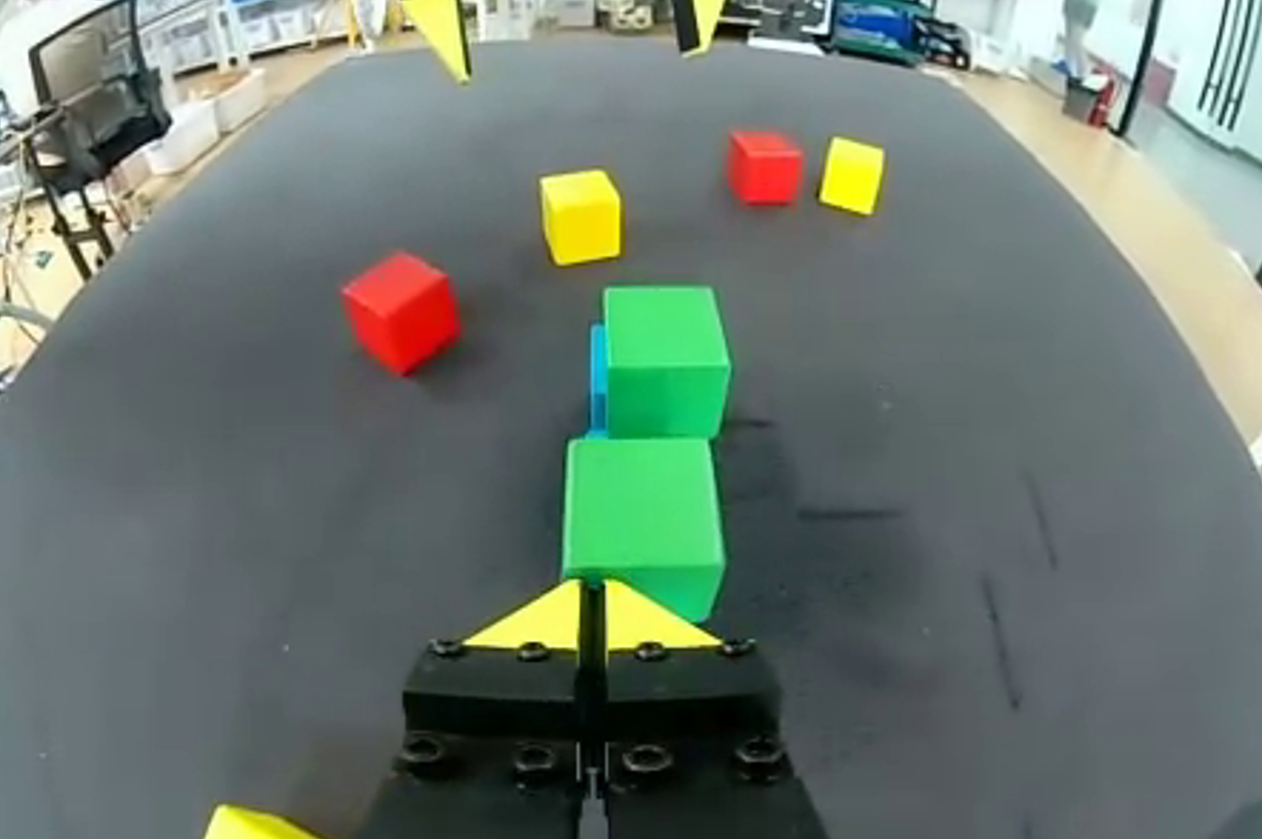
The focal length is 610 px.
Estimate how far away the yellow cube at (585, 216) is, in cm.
26.9
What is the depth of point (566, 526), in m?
0.110
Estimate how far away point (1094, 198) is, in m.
2.048
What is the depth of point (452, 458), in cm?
19.4
